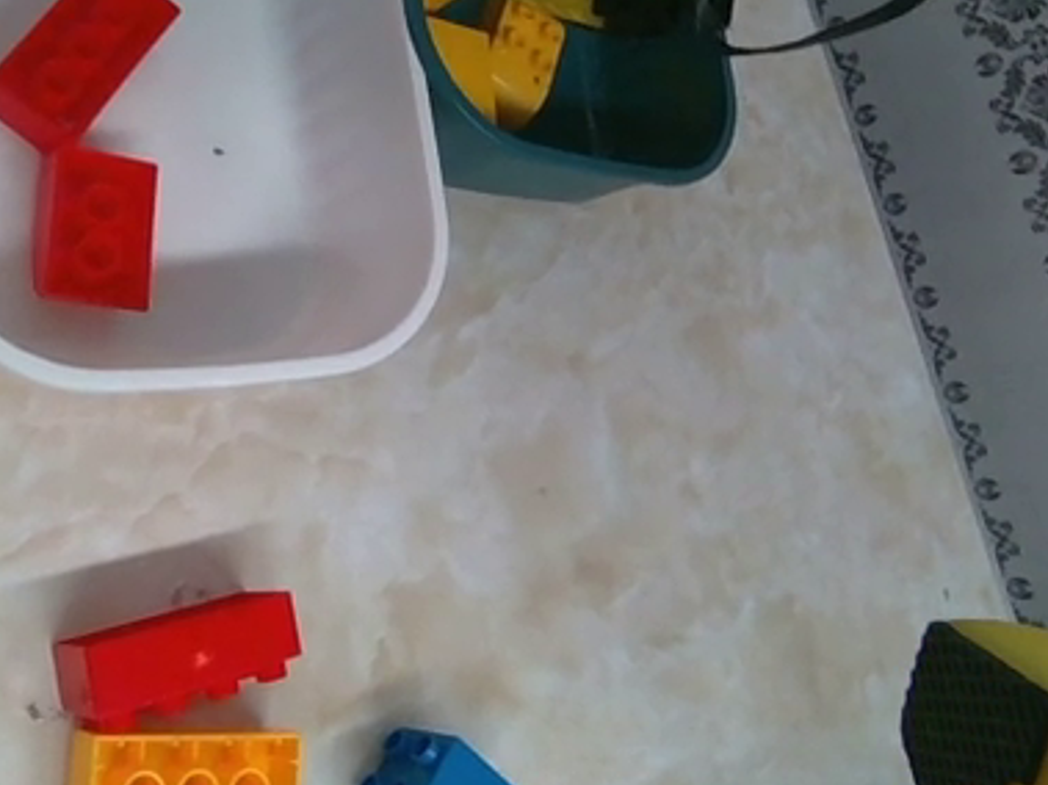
Someone sees this photo reflected in a mirror. Which half, right or left, should they look at to find the red lego located at 147,664? Right
Scanning sideways across the image, starting from which edge, right or left, would the red lego located at 147,664 turn up later? Right
